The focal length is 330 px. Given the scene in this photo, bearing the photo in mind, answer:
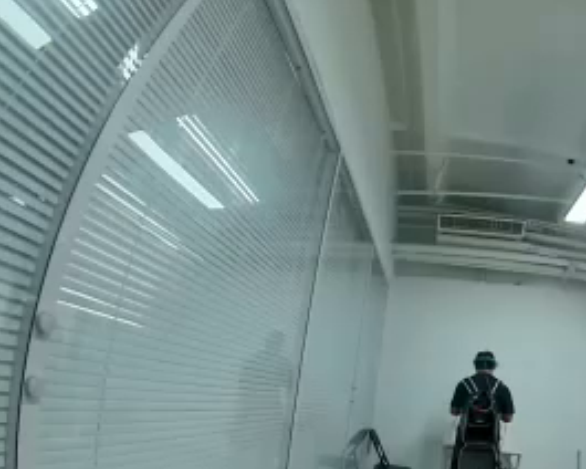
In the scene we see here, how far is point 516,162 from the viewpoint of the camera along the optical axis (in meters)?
2.96

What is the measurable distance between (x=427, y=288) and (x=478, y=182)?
1357 mm

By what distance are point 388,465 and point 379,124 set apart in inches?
125.16

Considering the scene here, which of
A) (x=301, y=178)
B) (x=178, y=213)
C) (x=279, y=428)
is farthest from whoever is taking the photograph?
(x=301, y=178)

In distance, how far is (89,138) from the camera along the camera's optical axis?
692 mm

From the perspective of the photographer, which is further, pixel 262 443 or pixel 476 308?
pixel 476 308

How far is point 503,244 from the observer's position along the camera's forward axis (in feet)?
10.50

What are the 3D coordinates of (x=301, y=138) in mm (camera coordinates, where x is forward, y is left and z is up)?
(1667, -34, 463)

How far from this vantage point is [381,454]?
2696 millimetres

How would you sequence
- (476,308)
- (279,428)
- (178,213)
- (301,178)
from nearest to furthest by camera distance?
1. (178,213)
2. (279,428)
3. (301,178)
4. (476,308)

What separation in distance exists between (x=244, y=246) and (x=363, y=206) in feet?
5.00

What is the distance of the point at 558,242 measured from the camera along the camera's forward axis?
299.1cm

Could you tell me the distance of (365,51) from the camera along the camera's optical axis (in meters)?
2.42

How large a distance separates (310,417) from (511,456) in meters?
2.38

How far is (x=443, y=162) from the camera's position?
3.32 m

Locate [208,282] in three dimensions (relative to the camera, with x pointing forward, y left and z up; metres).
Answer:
(1.022, 0.255, -0.136)

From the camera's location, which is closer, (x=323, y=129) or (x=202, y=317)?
(x=202, y=317)

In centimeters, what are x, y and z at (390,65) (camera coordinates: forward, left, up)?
(283.4, -76.6, 150.3)

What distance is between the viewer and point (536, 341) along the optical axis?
9.494ft

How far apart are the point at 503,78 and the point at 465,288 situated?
2.27 m

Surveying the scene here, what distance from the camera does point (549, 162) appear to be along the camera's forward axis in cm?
278.0

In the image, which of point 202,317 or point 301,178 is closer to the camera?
point 202,317

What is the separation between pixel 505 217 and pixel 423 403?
2241 mm
